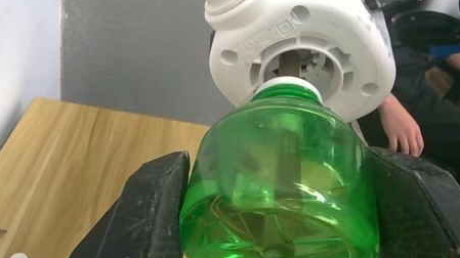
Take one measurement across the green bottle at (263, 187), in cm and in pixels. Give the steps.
Actual span: about 3.9 cm
Edges: (189, 187), (371, 187)
Apparent span = 371 - 189 = 182 px
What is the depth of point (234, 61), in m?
0.12
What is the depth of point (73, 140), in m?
0.49
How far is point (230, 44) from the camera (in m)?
0.12
